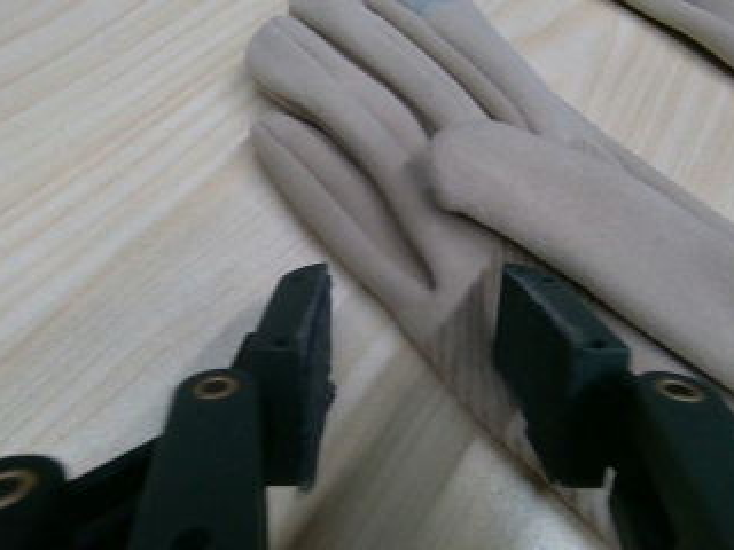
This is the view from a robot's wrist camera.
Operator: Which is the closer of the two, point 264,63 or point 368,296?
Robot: point 368,296
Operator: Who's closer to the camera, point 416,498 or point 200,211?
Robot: point 416,498
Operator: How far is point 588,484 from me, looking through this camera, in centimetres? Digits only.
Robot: 7.4
